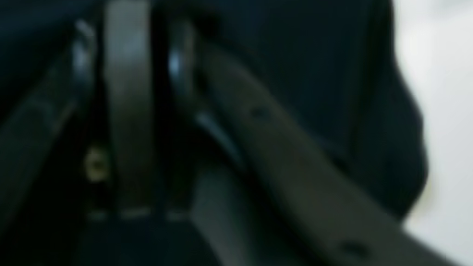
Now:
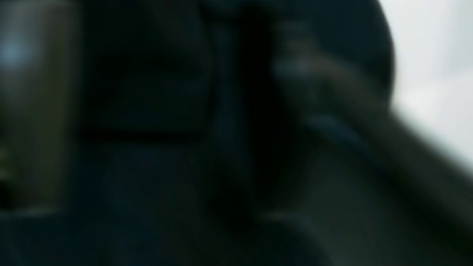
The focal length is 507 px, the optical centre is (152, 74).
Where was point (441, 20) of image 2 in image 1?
out of view
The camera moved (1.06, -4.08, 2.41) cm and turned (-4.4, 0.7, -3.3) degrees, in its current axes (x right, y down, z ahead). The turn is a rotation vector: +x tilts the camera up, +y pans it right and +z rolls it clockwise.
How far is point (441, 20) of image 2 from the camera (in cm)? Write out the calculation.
In image 1: out of view, so can't triangulate
Depth by eye ≈ 22.2 cm
